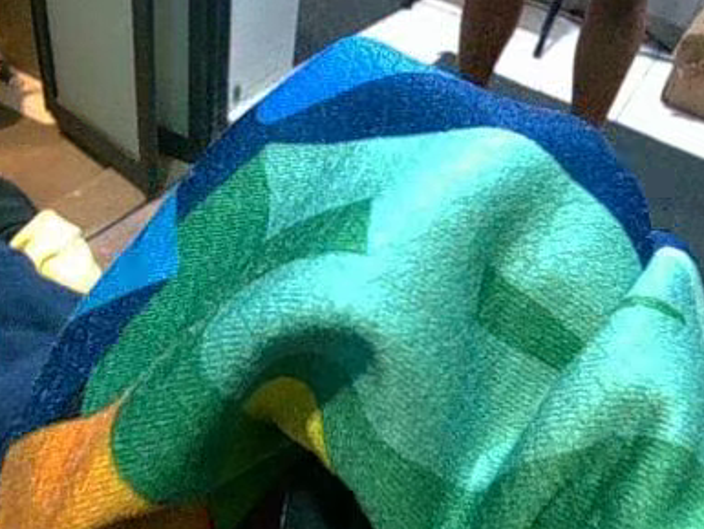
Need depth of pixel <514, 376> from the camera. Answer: The camera is separated from pixel <514, 376> by 69 millimetres.
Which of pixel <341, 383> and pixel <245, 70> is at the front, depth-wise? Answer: Looking at pixel <341, 383> and pixel <245, 70>, the camera sits closer to pixel <341, 383>.
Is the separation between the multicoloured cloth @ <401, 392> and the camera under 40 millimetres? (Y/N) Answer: N
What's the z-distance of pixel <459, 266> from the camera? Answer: In this image, the depth of pixel <459, 266> is roughly 66 millimetres.
